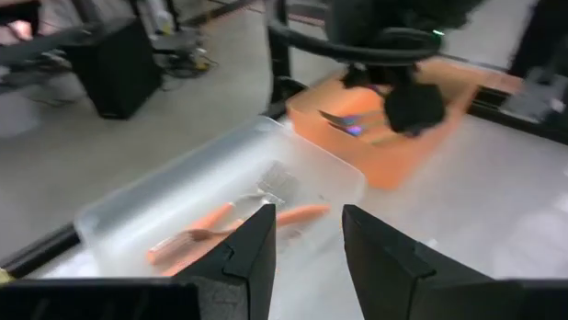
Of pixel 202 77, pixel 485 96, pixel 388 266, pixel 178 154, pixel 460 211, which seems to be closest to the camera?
pixel 388 266

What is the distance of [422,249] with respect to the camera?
7.0 centimetres

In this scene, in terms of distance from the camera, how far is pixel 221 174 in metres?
0.421

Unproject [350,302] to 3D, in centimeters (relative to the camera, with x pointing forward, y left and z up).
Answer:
(28.1, -6.3, -13.5)

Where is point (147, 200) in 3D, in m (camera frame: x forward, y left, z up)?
(0.368, 0.170, -0.050)

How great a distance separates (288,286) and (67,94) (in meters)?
3.153

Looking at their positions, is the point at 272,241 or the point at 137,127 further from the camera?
the point at 137,127

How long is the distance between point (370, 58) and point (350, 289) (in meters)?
0.215

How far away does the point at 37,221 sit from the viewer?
155.3cm

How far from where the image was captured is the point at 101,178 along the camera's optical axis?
1.760m

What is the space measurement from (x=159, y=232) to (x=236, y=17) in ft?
13.528

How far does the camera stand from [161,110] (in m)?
2.312

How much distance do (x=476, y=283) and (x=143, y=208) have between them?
38.5 centimetres

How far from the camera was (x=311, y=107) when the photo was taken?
0.475 meters

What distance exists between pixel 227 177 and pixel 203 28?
3782 mm

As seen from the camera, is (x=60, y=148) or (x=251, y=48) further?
(x=251, y=48)

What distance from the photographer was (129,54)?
2.224 metres

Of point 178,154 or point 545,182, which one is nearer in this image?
point 545,182

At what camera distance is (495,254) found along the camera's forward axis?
1.011ft

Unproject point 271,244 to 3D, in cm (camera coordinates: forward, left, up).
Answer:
(8.5, 0.4, -2.4)

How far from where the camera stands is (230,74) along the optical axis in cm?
267.3

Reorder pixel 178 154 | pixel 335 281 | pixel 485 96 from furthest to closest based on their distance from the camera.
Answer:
pixel 178 154
pixel 485 96
pixel 335 281

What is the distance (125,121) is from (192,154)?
216.5cm
